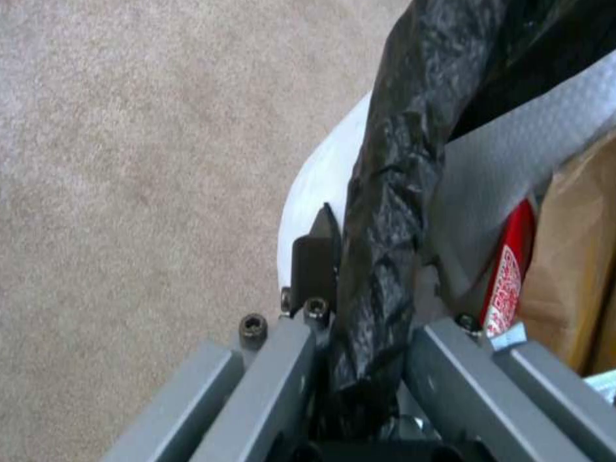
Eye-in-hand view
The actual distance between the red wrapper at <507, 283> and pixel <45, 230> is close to 0.48 m.
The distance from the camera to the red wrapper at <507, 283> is 0.14 m.
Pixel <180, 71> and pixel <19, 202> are 0.27 m apart.
